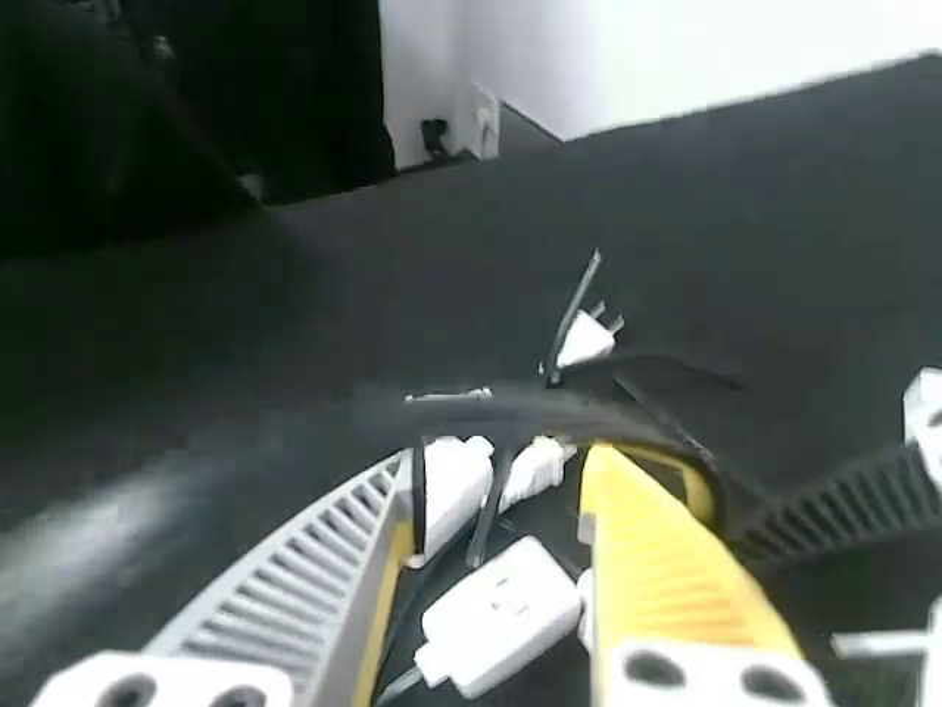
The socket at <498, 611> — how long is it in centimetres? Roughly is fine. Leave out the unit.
6
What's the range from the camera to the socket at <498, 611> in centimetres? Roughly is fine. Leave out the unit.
22
